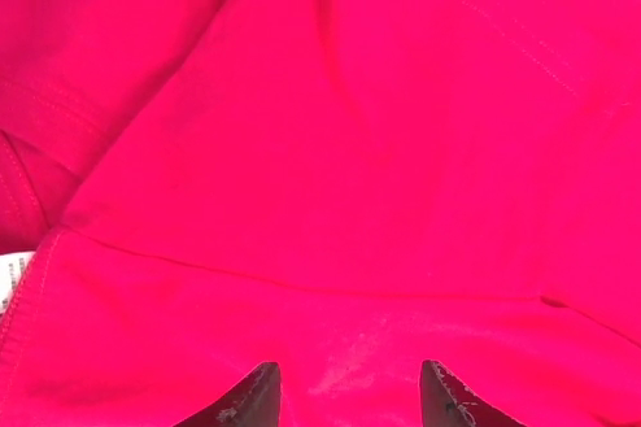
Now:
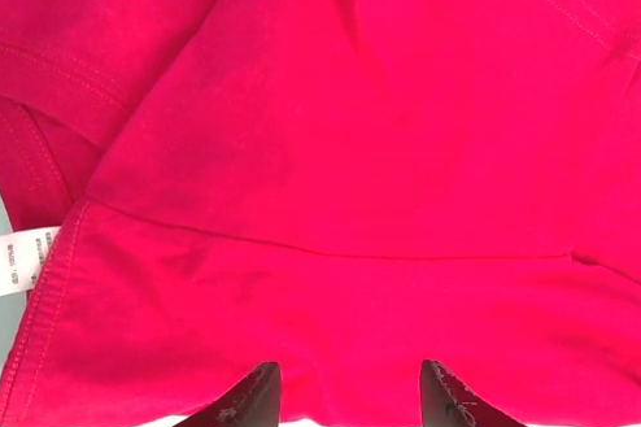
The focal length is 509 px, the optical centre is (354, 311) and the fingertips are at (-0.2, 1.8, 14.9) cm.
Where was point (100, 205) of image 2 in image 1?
[75, 233]
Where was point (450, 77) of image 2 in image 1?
[428, 119]
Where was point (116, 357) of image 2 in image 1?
[85, 383]
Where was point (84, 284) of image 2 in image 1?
[56, 311]
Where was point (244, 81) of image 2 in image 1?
[225, 115]
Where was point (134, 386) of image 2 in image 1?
[102, 412]
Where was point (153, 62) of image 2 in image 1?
[134, 94]
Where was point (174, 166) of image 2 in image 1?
[151, 196]
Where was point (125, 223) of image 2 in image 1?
[99, 252]
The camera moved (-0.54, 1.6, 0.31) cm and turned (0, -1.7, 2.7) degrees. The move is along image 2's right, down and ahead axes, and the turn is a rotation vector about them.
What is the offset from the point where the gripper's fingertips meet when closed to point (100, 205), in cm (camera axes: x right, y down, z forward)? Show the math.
Match in image 1: (75, 233)
Lens distortion: small
Corrected for the turn = (75, 233) rotated by (0, 1.7, -2.7) degrees = (91, 247)
Disparity in y = 247 - 205 = 42 px
Pixels from centre = 247 - 311 = -64 px
Depth = (focal length * move down - pixels from centre * move ahead) / disparity = (509 * 1.6 - (-64) * 0.31) / 42 = (814.4 - (-19.84)) / 42 = 834.24 / 42 = 19.9 cm
Right of the camera = (x - centre x) * depth / focal length = (100 - 354) * 19.9 / 509 = -9.9 cm
Down from the camera = (y - centre y) * depth / focal length = (205 - 311) * 19.9 / 509 = -4.1 cm
From the fingertips = (right, down, depth) - fingertips = (-9.9, -4.1, 19.9) - (-0.2, 1.8, 14.9) = (-9.7, -5.9, 5.0) cm
If I closed now, would that point be between the fingertips? no
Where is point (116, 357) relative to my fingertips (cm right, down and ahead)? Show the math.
Match in image 1: (85, 383)
Lens distortion: small
Corrected for the turn = (85, 383) rotated by (0, 1.7, -2.7) degrees = (108, 394)
Disparity in y = 394 - 357 = 37 px
Pixels from centre = 394 - 311 = 83 px
Depth = (focal length * move down - pixels from centre * move ahead) / disparity = (509 * 1.6 - 83 * 0.31) / 37 = (814.4 - 25.73) / 37 = 788.67 / 37 = 21.3 cm
Right of the camera = (x - centre x) * depth / focal length = (116 - 354) * 21.3 / 509 = -10.0 cm
Down from the camera = (y - centre y) * depth / focal length = (357 - 311) * 21.3 / 509 = 1.9 cm
From the fingertips = (right, down, depth) - fingertips = (-10.0, 1.9, 21.3) - (-0.2, 1.8, 14.9) = (-9.8, 0.1, 6.4) cm
If I closed now, would that point be between the fingertips? no
